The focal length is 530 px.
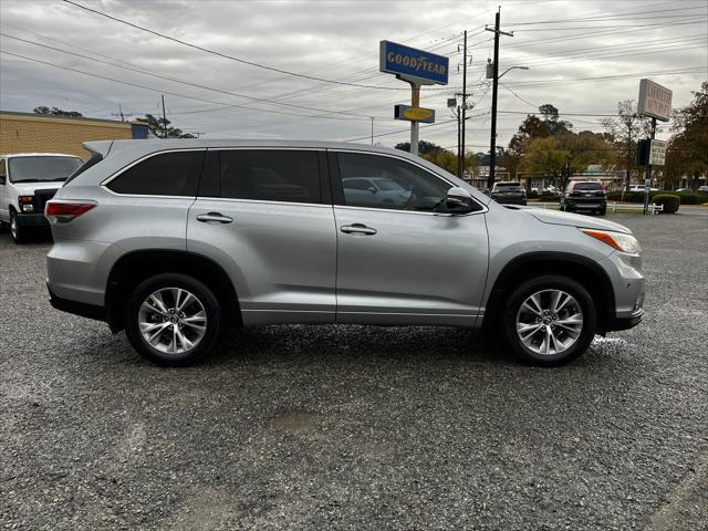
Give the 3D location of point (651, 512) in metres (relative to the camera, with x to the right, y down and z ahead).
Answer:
(1.42, 1.18, 2.51)

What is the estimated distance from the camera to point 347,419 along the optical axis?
342 centimetres

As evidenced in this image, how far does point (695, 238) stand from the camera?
15227 mm

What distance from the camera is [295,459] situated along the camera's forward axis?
2.96 meters

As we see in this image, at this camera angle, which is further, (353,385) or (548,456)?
(353,385)

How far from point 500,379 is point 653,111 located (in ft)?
93.2

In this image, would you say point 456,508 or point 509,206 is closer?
point 456,508

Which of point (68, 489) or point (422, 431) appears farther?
point (422, 431)

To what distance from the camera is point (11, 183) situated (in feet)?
39.2

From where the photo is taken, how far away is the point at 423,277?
4.12 m

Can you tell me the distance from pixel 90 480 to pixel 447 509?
1.83 m

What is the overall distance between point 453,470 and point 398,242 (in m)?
1.77

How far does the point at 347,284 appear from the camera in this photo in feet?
13.6

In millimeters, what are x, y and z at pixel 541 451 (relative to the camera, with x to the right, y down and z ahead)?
(1084, 1078, 3043)

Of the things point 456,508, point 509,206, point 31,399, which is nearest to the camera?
point 456,508

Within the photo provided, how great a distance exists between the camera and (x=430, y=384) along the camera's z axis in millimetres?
4008

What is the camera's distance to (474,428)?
10.8 ft

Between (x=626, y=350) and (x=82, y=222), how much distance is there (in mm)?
4848

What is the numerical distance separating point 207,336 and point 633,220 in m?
22.5

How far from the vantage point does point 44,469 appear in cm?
283

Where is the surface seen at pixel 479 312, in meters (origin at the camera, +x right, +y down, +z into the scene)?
(1.00, 0.38, 4.21)

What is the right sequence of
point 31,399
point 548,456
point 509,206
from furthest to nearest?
point 509,206, point 31,399, point 548,456

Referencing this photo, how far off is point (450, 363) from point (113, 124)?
34.3 metres
